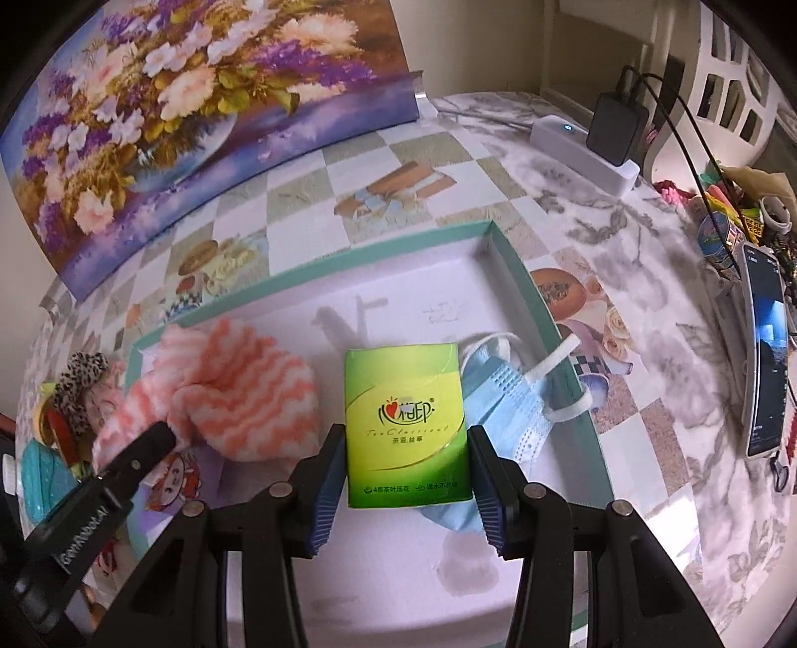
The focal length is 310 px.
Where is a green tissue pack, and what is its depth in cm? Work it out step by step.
Location: (405, 417)
Edges: (400, 346), (410, 506)
Apparent span = √((410 − 400)² + (506 − 346)²) = 160 px
Real span ≈ 6.1 cm
Distance from the camera = focal length × real span ÷ apparent span = 310 × 6.1 ÷ 160 = 11.8 cm
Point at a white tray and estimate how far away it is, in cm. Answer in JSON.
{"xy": [391, 579], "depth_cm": 12.8}
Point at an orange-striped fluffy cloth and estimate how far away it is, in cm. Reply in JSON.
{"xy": [222, 383], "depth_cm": 15.5}
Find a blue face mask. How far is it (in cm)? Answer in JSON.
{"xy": [502, 399], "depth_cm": 13.3}
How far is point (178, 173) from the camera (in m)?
0.244
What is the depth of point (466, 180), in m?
0.231
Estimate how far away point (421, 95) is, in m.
0.299
